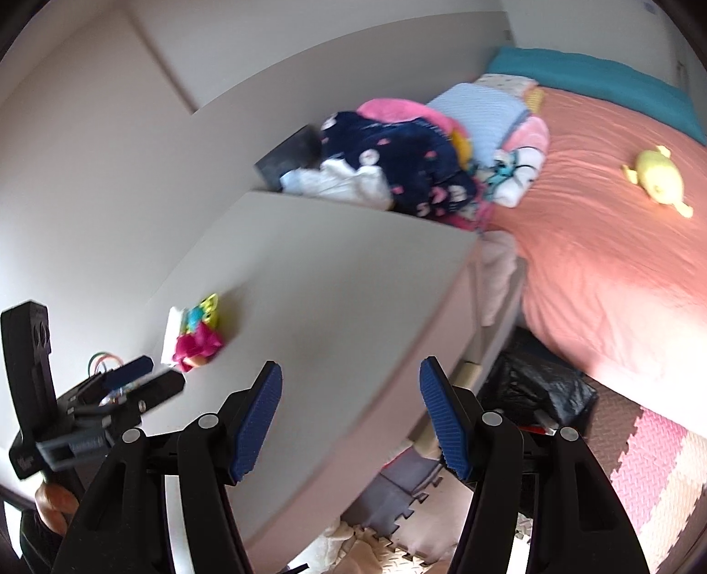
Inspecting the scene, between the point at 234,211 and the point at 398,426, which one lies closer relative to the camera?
the point at 398,426

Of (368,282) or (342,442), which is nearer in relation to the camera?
(342,442)

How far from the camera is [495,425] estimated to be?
0.228ft

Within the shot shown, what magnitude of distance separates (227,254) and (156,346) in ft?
0.637

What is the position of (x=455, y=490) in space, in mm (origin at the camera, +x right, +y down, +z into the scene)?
(312, 616, 646)

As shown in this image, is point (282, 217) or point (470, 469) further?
point (282, 217)

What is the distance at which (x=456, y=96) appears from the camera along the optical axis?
69.8 centimetres

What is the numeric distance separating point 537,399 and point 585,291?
31.9cm

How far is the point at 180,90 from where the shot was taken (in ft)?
1.168

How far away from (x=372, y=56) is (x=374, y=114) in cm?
32.6

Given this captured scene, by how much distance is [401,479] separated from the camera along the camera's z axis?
73.7 centimetres

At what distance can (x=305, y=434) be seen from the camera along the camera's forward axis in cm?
19.9

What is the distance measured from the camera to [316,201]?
15.72 inches

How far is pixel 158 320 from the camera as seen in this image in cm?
40.4

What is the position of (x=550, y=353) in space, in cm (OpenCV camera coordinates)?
(58.2, 19.3, 66.3)

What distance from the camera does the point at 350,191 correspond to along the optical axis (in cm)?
44.9

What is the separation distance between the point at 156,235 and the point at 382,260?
45.1cm

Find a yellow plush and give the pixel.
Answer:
(657, 179)

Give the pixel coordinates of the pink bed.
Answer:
(602, 243)

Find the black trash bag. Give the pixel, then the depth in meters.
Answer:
(538, 389), 0.578 meters
